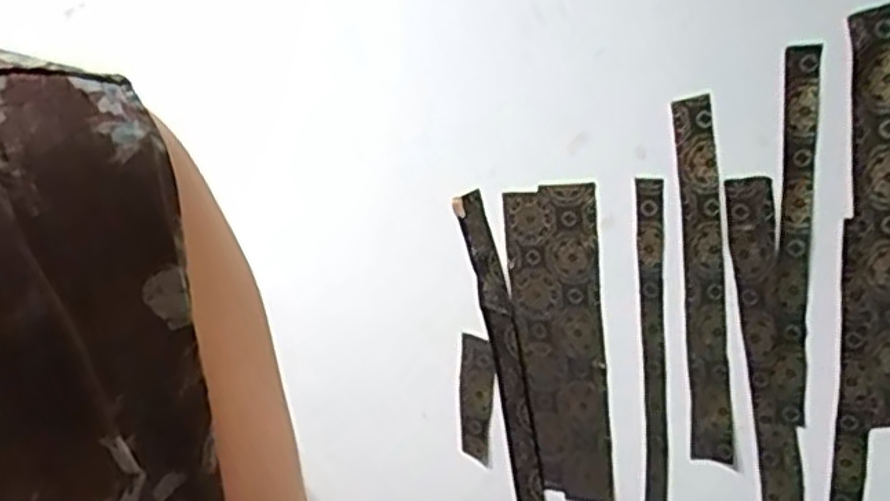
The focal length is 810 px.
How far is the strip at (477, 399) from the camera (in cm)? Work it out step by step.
Endpoints: (479, 338), (472, 457)
Real size: about 15.8 cm
Apparent size = sqrt((479 - 472)^2 + (457 - 338)^2) = 119 px
Depth = focal length * real size / apparent size = 810 * 15.8 / 119 = 107.5 cm
